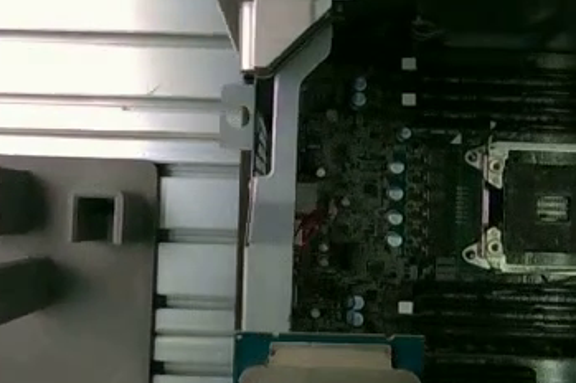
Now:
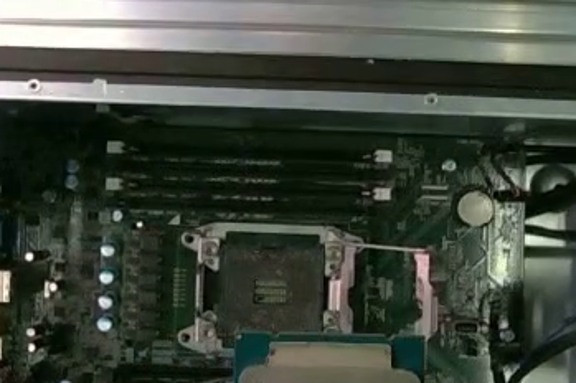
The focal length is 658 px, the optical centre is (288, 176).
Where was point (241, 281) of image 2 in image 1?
[524, 198]
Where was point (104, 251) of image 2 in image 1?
[393, 168]
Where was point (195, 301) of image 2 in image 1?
[481, 217]
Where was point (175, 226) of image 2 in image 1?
[457, 146]
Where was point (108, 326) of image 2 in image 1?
[398, 241]
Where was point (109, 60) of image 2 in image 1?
out of view
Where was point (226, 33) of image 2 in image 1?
out of view
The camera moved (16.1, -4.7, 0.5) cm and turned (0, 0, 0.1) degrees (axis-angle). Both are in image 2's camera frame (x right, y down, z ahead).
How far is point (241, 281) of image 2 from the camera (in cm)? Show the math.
In image 1: (524, 198)
Lens distortion: small
With the camera's turn undone = (524, 198) rotated by (0, 0, -0.1) degrees = (524, 198)
Shift in x = 524 − 241 = 283 px
Pixels from centre = 524 − 288 = 236 px
Depth = (focal length × move right − pixels from centre × move ahead) / shift = (658 × 16.1 − 236 × 0.5) / 283 = (10593.8 − 118) / 283 = 10475.8 / 283 = 37.0 cm
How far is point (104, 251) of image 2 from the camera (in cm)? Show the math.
In image 1: (393, 168)
Lens distortion: small
With the camera's turn undone = (393, 168) rotated by (0, 0, -0.1) degrees = (393, 168)
Shift in x = 393 − 104 = 289 px
Pixels from centre = 393 − 288 = 105 px
Depth = (focal length × move right − pixels from centre × move ahead) / shift = (658 × 16.1 − 105 × 0.5) / 289 = (10593.8 − 52.5) / 289 = 10541.3 / 289 = 36.5 cm
